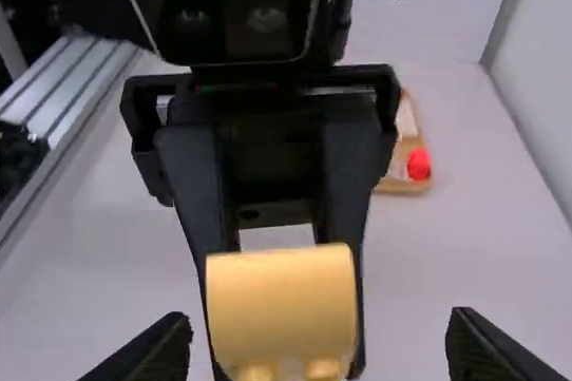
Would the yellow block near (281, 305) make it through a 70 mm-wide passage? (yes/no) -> yes
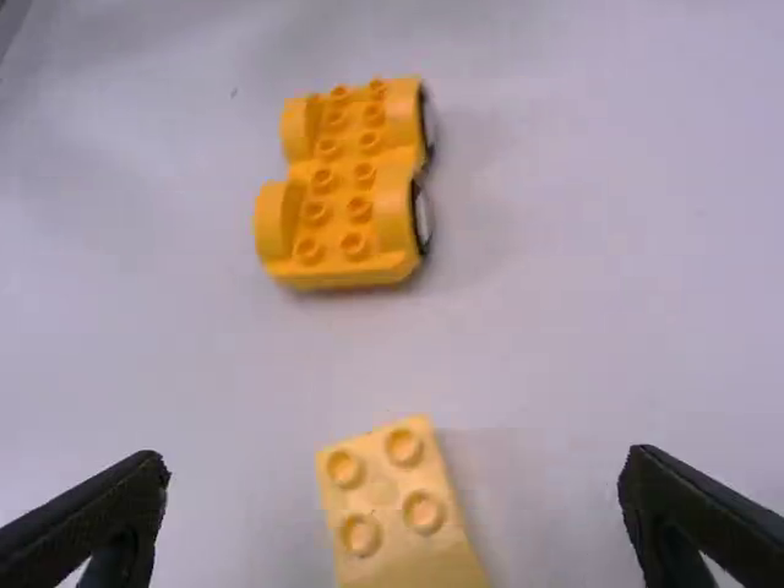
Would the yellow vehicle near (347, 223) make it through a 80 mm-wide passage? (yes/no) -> yes
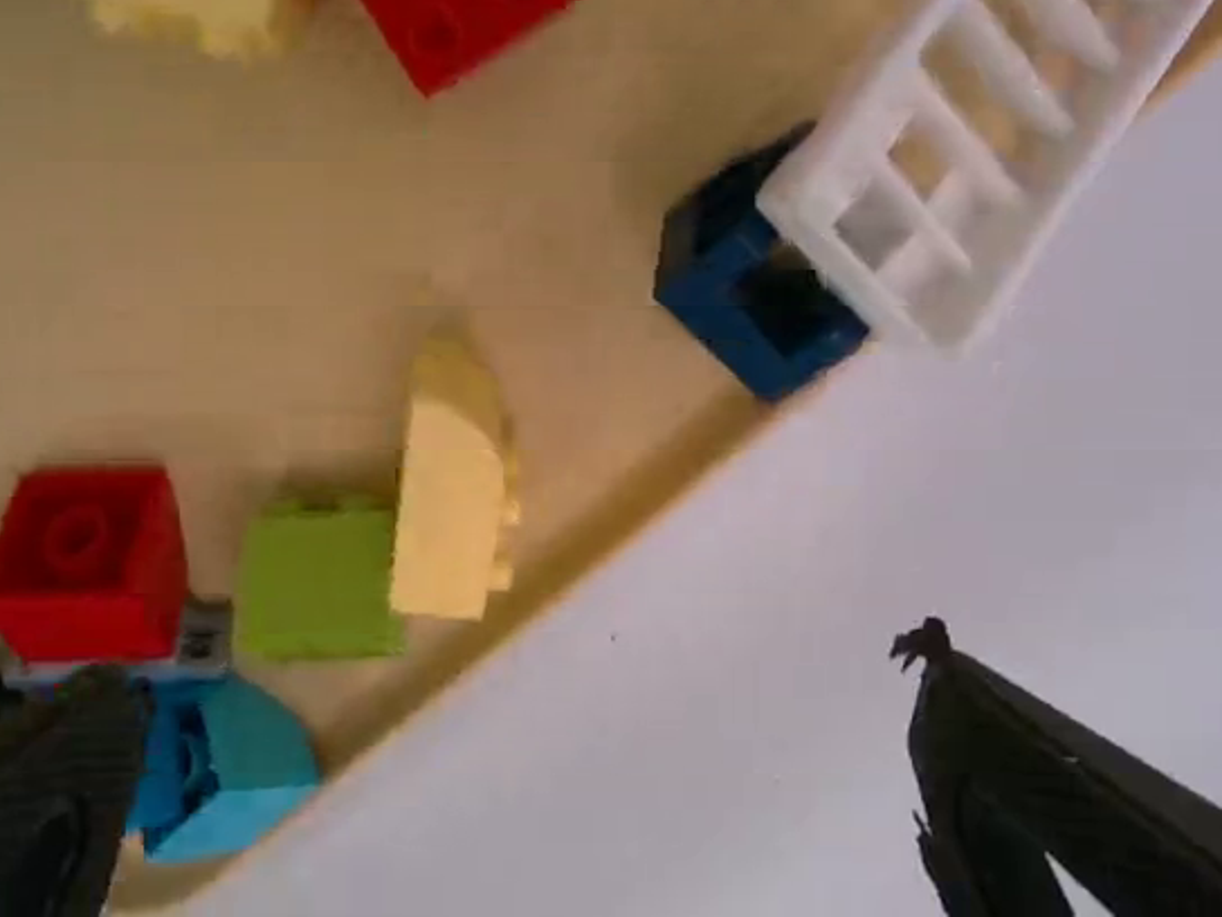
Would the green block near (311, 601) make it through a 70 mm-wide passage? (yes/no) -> yes
